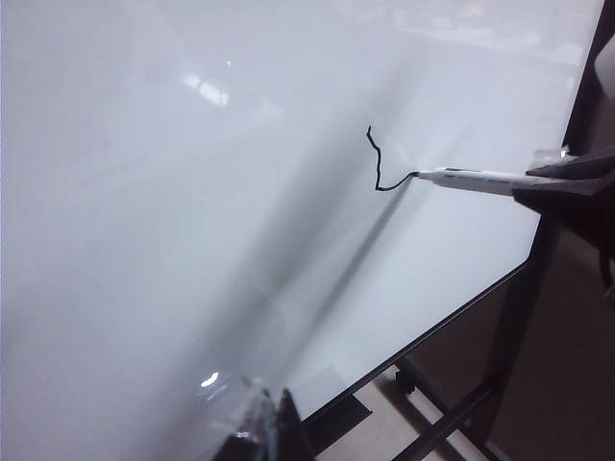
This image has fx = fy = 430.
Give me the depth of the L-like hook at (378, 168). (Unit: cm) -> 33.2 cm.
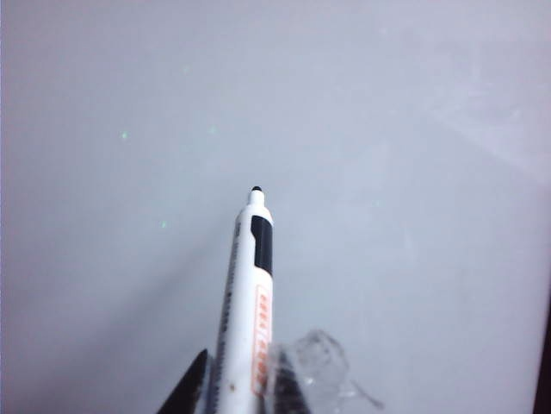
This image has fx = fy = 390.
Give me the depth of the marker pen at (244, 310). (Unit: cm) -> 11.2 cm.
